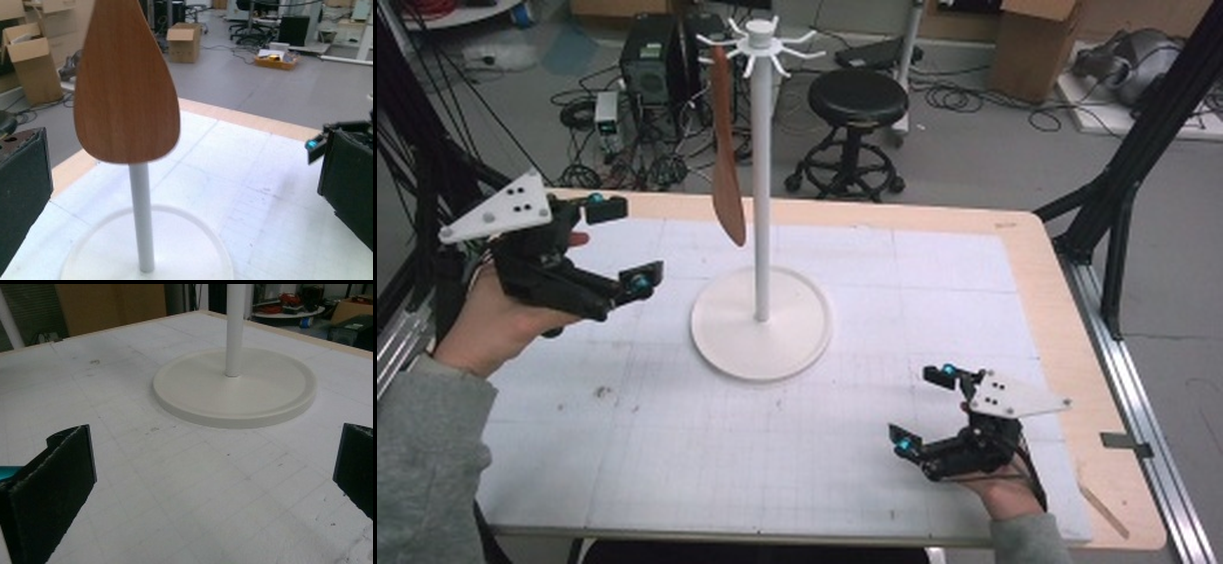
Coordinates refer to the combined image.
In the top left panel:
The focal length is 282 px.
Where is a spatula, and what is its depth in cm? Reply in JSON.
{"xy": [124, 79], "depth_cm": 19.6}
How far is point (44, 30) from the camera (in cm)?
242.9
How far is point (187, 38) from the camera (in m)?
2.954
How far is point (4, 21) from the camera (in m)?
2.380
